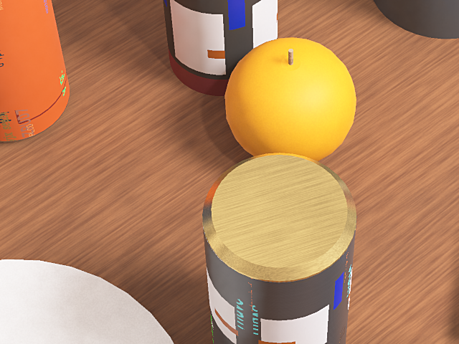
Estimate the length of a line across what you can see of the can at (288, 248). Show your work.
Physical span ≈ 6.4 cm
Edge pixels: (204, 248), (353, 248)
Span in pixels = 353 - 204 = 149 px
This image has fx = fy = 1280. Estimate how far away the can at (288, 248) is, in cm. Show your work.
Depth = focal length · physical span / span in pixels = 1280 · 6.4 / 149 = 55.0 cm
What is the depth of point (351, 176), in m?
0.704
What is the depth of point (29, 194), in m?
0.704
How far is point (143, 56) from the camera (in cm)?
75.9
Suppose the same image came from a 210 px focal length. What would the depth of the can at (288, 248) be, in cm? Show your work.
Depth = focal length · physical span / span in pixels = 210 · 6.4 / 149 = 9.0 cm
